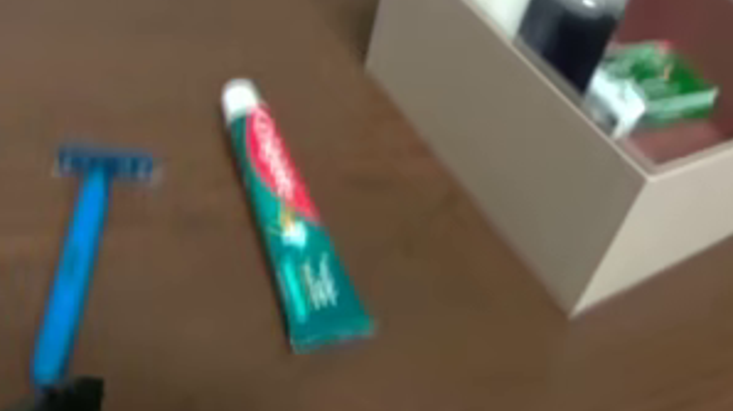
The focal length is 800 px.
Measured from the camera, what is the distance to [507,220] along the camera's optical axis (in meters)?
0.38

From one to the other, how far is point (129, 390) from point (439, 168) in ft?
0.59

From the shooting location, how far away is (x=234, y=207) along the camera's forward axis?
14.58 inches

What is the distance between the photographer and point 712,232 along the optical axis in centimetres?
38.9

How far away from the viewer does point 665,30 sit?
0.48 metres

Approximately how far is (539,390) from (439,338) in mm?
46

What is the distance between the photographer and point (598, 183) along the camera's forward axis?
0.31 metres

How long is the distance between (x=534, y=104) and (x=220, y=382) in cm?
16.5

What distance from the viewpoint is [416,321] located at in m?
0.34

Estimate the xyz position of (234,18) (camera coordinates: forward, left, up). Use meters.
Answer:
(0.467, 0.075, 0.108)

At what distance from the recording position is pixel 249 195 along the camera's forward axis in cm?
36.4

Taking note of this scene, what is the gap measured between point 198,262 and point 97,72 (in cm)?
13.2

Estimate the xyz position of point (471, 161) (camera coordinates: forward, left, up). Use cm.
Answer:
(39.0, -5.2, 2.2)

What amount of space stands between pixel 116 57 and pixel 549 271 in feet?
0.81

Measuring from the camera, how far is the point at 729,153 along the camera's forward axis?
0.32m

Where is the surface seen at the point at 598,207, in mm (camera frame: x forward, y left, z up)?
(317, -95, -1)

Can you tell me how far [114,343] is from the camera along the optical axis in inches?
12.45

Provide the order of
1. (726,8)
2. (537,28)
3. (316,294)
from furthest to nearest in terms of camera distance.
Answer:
(726,8) → (537,28) → (316,294)

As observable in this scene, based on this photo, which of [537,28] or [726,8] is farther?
[726,8]

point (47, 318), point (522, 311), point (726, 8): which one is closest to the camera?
point (47, 318)

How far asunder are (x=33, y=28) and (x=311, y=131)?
0.507ft

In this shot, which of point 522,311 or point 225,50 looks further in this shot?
point 225,50

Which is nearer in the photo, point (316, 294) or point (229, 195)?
point (316, 294)
